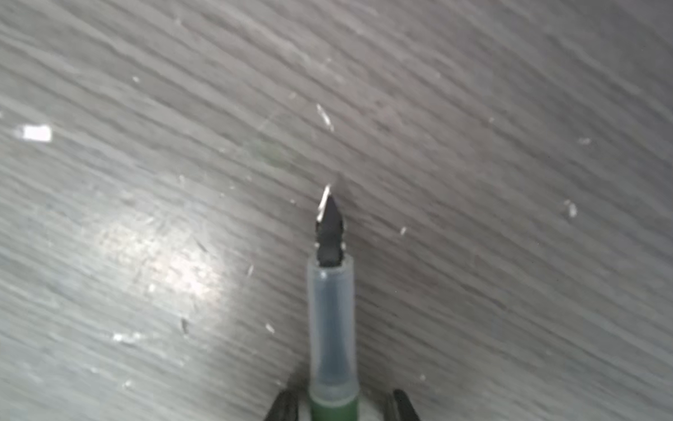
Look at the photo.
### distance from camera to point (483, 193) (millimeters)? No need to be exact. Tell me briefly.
In camera coordinates, point (483, 193) has a depth of 87 mm.

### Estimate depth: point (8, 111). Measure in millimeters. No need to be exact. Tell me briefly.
The image puts point (8, 111) at a depth of 79 mm.

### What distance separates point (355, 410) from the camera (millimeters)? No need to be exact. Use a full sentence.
From where the picture was taken, point (355, 410) is about 94 mm away.

